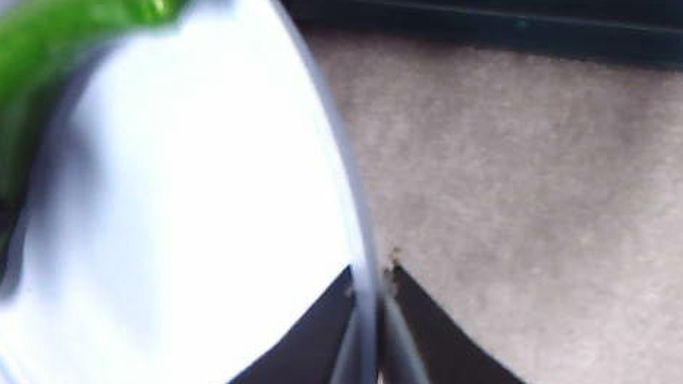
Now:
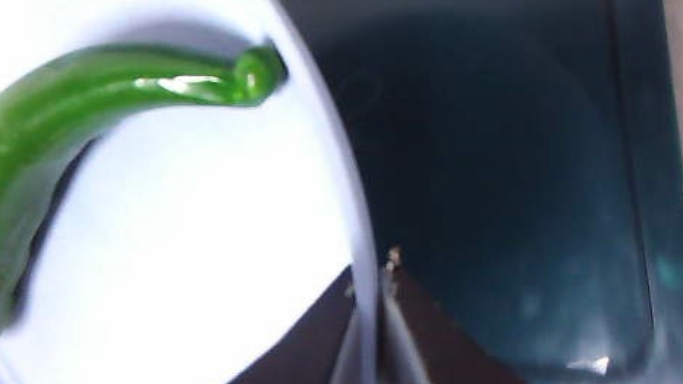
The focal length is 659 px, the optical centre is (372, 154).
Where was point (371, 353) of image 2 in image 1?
on the gripper
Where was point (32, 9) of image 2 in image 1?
out of view
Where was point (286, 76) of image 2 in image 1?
moved
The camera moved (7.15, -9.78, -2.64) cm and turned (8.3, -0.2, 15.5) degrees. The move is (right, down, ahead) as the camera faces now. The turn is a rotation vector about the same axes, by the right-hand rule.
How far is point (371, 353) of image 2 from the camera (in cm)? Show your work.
Match in image 1: it moves with the camera, so can't triangulate
Depth ≈ 11.5 cm
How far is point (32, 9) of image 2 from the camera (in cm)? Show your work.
Match in image 1: out of view, so can't triangulate
Depth ≈ 17.1 cm
